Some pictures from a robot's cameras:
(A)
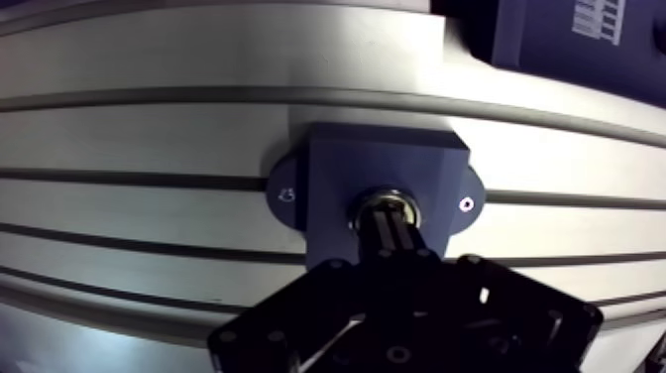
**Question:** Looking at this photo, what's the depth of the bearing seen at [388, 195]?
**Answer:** about 17.4 centimeters

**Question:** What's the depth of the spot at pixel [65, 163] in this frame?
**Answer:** about 20.0 centimeters

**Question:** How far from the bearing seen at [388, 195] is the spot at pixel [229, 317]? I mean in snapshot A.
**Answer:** about 15.7 centimeters

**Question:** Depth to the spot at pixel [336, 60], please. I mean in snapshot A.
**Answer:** about 17.2 centimeters

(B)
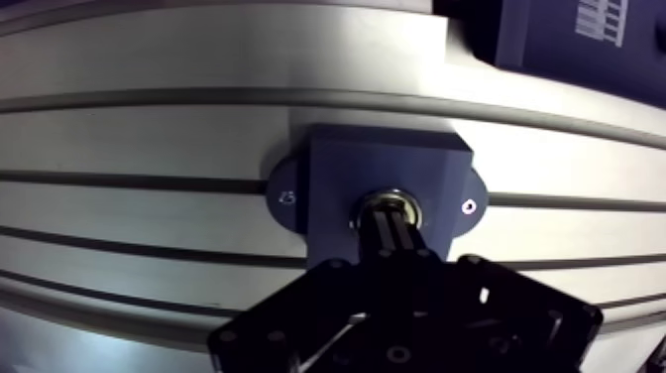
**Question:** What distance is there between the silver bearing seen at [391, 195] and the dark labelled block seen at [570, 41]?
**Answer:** about 12.4 centimeters

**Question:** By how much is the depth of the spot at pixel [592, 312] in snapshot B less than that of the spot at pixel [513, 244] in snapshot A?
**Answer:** 12.9 centimeters

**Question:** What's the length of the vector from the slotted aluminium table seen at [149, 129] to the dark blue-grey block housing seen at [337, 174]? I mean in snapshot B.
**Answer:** about 10.3 centimeters

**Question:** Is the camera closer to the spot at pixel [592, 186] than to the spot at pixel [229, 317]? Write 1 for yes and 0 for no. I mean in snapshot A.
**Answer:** 1

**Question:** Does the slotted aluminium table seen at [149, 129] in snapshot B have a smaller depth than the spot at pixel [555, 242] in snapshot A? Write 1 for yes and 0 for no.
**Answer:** 1

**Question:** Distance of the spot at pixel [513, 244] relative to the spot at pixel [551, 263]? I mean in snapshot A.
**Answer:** about 4.7 centimeters

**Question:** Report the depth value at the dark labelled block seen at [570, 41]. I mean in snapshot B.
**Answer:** about 15.1 centimeters

